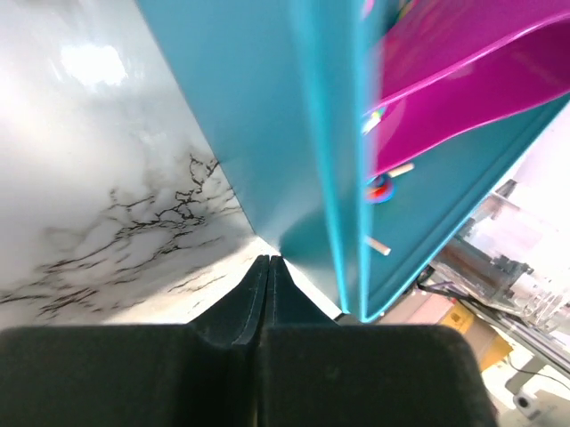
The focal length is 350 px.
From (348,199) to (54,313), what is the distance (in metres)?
0.095

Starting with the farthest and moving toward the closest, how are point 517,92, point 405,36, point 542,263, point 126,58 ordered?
point 542,263
point 517,92
point 405,36
point 126,58

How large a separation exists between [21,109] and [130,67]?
0.024 m

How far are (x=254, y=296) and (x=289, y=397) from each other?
6.7 centimetres

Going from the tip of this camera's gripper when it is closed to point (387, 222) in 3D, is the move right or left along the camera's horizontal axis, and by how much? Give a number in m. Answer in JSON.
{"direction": "right", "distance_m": 0.059}

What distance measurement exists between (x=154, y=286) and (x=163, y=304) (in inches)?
0.54

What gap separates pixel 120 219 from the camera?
0.101 metres

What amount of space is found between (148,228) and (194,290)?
0.048 metres

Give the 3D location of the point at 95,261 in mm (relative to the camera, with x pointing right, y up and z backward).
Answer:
(-57, -13, -103)

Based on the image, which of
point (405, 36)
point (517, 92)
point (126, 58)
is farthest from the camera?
point (517, 92)

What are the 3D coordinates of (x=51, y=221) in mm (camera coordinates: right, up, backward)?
(-59, -1, -86)

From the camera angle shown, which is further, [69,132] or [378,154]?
[378,154]

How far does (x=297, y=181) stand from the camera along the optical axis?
77 mm

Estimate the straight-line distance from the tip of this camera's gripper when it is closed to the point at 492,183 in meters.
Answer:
0.129

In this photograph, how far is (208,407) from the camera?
1.82 inches

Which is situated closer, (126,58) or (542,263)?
(126,58)

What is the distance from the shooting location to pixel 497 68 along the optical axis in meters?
0.134

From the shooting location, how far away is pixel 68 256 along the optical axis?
9.6cm

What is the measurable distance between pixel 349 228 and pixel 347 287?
0.037m

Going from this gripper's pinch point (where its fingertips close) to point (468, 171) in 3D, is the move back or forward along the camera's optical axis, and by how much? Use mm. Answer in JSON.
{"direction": "forward", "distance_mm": 44}

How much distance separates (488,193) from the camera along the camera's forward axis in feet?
0.609

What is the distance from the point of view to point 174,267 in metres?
0.130

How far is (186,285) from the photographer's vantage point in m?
0.142

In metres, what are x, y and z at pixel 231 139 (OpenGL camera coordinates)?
(-0.014, 0.020, -0.089)

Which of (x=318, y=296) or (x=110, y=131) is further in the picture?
(x=318, y=296)

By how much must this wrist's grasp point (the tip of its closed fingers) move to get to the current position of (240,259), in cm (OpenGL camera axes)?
(-1.5, 0.0, -1.1)

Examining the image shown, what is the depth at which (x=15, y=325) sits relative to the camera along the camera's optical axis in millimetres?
96
